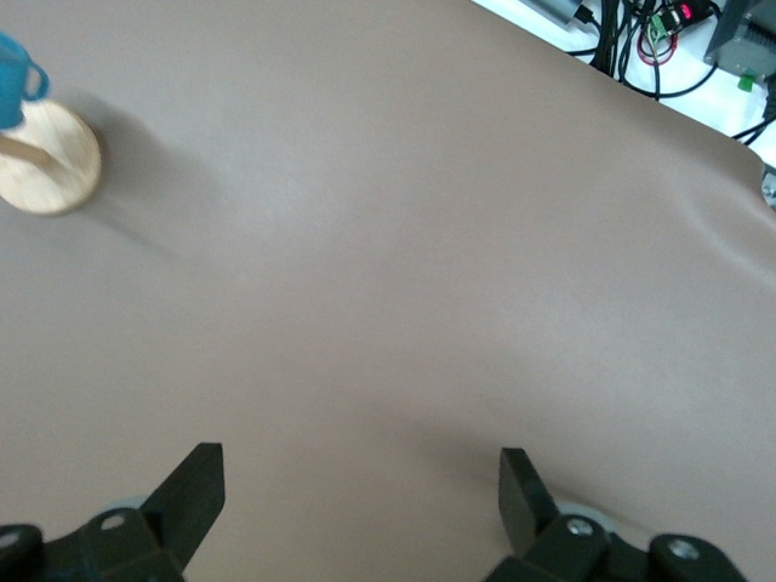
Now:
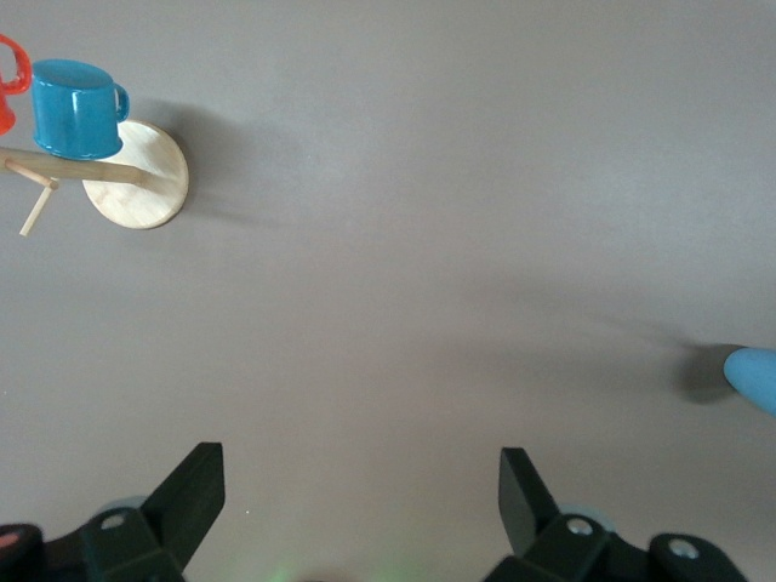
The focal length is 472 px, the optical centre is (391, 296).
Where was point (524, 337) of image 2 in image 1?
[379, 446]
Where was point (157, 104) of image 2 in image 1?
[92, 100]
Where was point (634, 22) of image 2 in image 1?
[561, 184]
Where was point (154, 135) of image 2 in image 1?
[77, 127]
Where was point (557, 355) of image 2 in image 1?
[407, 474]
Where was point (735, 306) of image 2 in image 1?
[590, 477]
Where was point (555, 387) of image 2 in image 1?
[397, 507]
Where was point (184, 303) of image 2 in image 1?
[45, 300]
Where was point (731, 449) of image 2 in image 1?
out of view
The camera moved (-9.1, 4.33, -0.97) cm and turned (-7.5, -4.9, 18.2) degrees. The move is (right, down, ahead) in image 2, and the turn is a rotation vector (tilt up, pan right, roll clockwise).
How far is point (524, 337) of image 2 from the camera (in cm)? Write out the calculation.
Match in image 1: (379, 446)
Lens distortion: small
Corrected for the turn = (379, 446) rotated by (7.5, 4.9, -18.2) degrees = (455, 372)
Shift in x = 455 - 524 = -69 px
Pixels from centre = 455 - 391 = 64 px
Depth = (focal length · move right - pixels from centre · move ahead) / shift = (472 · (-9.1) - 64 · (-0.97)) / (-69) = (-4295.2 - (-62.08)) / (-69) = -4233.12 / (-69) = 61.3 cm
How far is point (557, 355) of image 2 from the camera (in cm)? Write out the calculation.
Match in image 1: (407, 474)
Lens distortion: small
Corrected for the turn = (407, 474) rotated by (7.5, 4.9, -18.2) degrees = (490, 389)
Shift in x = 490 - 557 = -67 px
Pixels from centre = 490 - 391 = 99 px
Depth = (focal length · move right - pixels from centre · move ahead) / shift = (472 · (-9.1) - 99 · (-0.97)) / (-67) = (-4295.2 - (-96.03)) / (-67) = -4199.17 / (-67) = 62.7 cm
